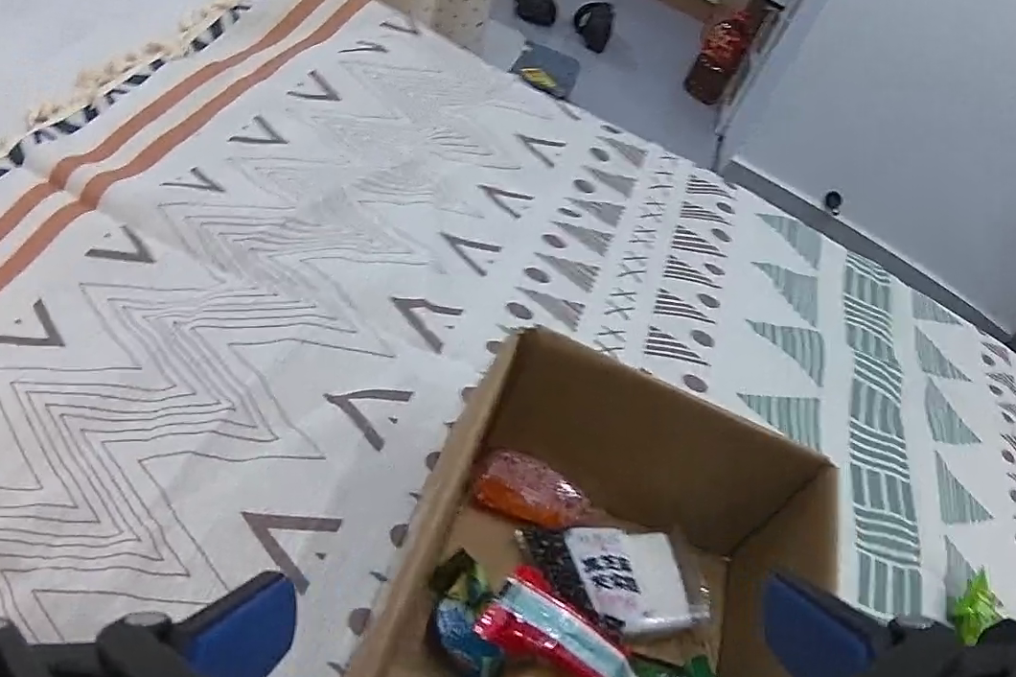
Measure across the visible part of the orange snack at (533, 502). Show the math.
Real span ~ 2.9 cm
Edges: (526, 523), (548, 465)
Span in pixels = sqrt((548 - 526)**2 + (523 - 465)**2) = 62 px
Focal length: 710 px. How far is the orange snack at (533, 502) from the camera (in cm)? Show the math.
Depth = focal length * real span / span in pixels = 710 * 2.9 / 62 = 33.2 cm
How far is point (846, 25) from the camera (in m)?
1.253
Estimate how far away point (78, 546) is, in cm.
25.9
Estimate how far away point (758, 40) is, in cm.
168.2
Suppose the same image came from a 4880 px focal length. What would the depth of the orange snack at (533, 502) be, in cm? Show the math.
Depth = focal length * real span / span in pixels = 4880 * 2.9 / 62 = 228.3 cm
